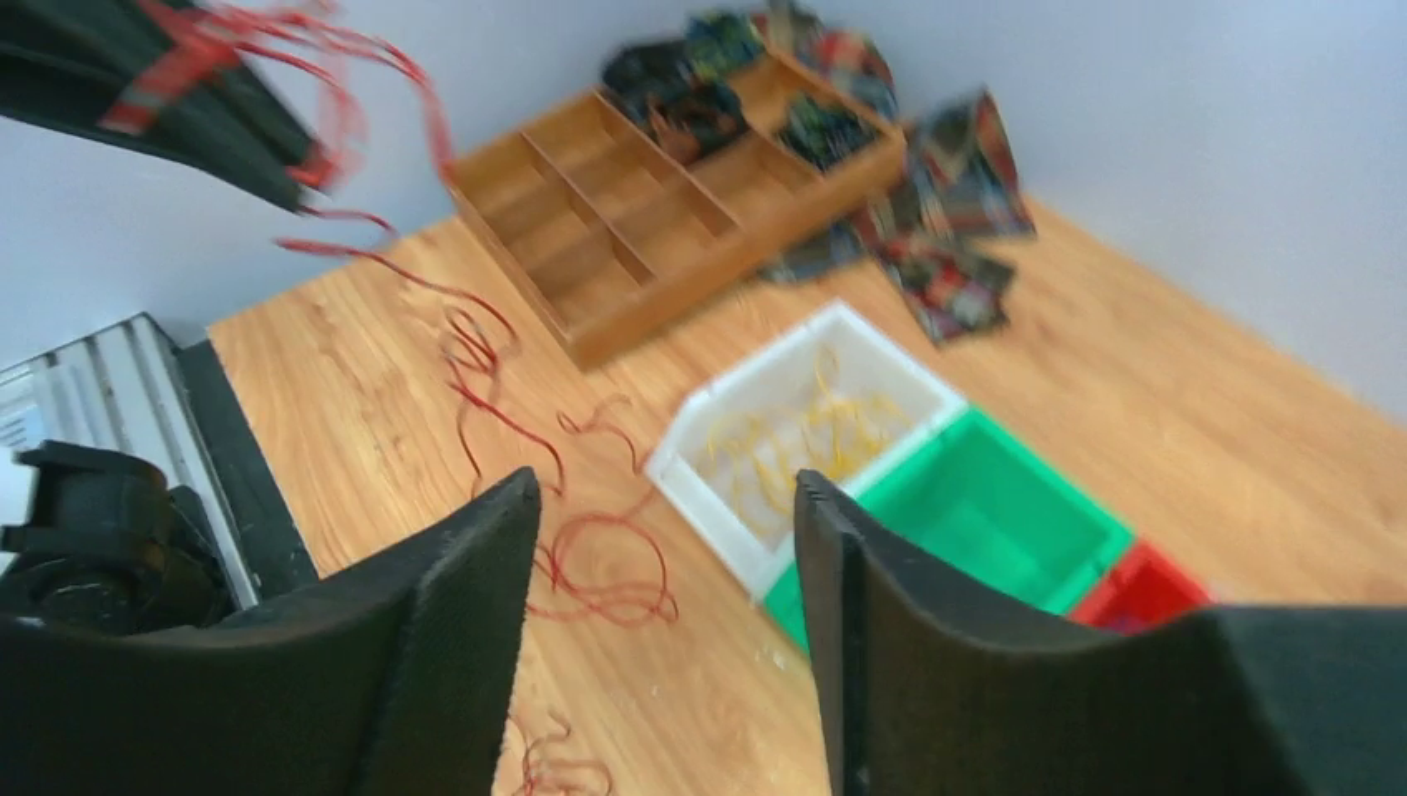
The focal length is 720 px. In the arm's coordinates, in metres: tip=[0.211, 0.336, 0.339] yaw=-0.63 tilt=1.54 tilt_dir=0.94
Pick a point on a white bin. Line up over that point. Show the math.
White bin: pixel (769, 388)
Spot straight below the gripper: (691, 787)
Offset right in the picture ≈ 0.054 m
Offset up in the picture ≈ 0.243 m
Picture right, in the arm's axes = (cos(yaw), sin(yaw)) = (cos(-0.63), sin(-0.63)) = (0.808, -0.589)
Picture up, in the arm's axes = (-sin(yaw), cos(yaw)) = (0.589, 0.808)
Move = offset right × picture right + offset up × picture up = 0.054 × (0.808, -0.589) + 0.243 × (0.589, 0.808) = (0.187, 0.165) m
Goal = tip + move = (0.211, 0.336) + (0.187, 0.165) = (0.398, 0.501) m
Length of the move = √(0.187² + 0.165²) = 0.249 m
Lined up to begin with (within 0.02 m)? 0.249 ≥ 0.02, so no
